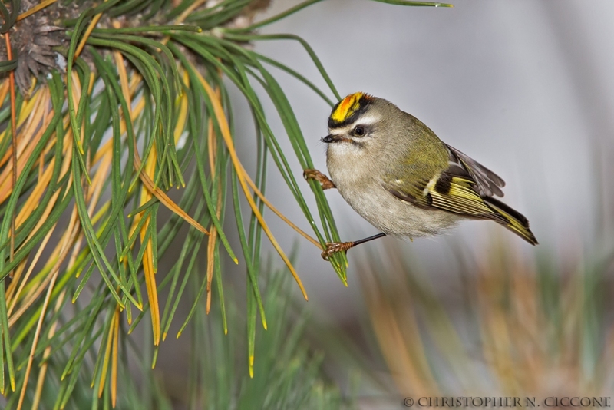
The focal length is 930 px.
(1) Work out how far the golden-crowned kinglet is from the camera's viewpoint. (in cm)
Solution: About 33 cm
